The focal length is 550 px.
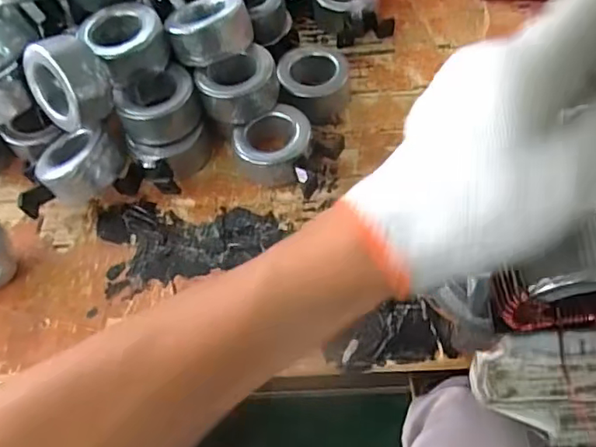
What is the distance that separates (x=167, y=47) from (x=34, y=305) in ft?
0.794

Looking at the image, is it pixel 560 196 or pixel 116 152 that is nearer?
pixel 560 196

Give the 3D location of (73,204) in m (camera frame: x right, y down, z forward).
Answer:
(-0.201, -0.017, 0.504)

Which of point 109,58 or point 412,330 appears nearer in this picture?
point 412,330

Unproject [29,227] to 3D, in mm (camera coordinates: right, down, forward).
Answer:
(-235, 3, 496)

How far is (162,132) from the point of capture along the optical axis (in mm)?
481

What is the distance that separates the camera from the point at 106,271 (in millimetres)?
465

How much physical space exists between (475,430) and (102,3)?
1.622ft

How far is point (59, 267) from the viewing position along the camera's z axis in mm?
472

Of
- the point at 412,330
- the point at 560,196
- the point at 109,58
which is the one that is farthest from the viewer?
the point at 109,58

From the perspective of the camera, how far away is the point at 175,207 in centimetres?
49.0

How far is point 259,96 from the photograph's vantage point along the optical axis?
1.568ft

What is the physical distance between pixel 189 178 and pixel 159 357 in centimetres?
31.0

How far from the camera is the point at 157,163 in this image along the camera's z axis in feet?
1.581

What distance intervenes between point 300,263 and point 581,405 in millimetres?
160

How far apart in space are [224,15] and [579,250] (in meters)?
0.347

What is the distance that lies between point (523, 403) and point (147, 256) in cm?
31.6

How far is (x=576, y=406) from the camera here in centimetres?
26.3

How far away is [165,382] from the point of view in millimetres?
212

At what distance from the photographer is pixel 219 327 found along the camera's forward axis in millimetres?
217

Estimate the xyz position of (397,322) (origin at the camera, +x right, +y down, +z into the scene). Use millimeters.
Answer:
(76, 75, 416)

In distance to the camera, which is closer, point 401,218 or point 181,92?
point 401,218

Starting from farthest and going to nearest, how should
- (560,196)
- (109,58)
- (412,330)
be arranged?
(109,58), (412,330), (560,196)
